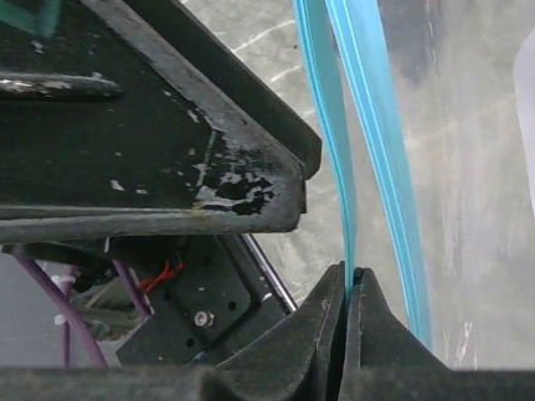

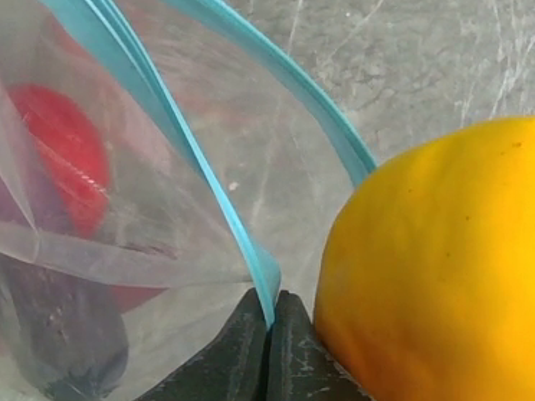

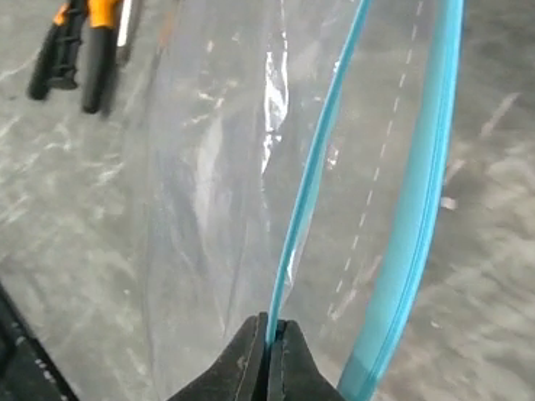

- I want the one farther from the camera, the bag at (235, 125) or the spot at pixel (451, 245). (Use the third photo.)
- The bag at (235, 125)
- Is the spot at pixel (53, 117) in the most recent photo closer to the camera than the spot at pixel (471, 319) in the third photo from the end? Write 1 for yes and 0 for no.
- 0
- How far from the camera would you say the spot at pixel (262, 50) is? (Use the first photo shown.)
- About 43.8cm
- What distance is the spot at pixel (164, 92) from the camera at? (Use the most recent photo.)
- About 42.5cm
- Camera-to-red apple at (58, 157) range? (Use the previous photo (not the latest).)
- About 27.9cm
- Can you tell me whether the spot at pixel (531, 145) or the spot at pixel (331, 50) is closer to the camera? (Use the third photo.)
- The spot at pixel (531, 145)
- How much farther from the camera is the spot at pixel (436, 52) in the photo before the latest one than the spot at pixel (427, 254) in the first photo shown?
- 24.6cm
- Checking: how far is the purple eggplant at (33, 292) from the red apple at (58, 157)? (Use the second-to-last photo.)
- About 7.0cm
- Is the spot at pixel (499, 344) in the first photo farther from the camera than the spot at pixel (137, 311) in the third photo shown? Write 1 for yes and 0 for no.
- 0
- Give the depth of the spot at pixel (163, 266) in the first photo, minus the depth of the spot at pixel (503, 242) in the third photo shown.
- 11.4cm
